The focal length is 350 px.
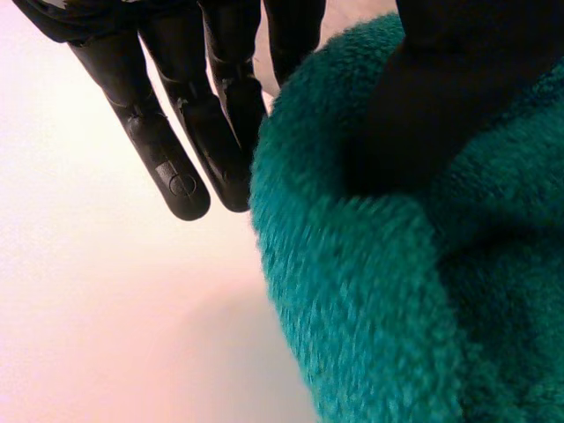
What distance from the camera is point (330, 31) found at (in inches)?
18.80

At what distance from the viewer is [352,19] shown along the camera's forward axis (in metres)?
0.462

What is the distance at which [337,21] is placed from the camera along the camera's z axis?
469mm

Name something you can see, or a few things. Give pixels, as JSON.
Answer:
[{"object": "green towel", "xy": [397, 292]}]
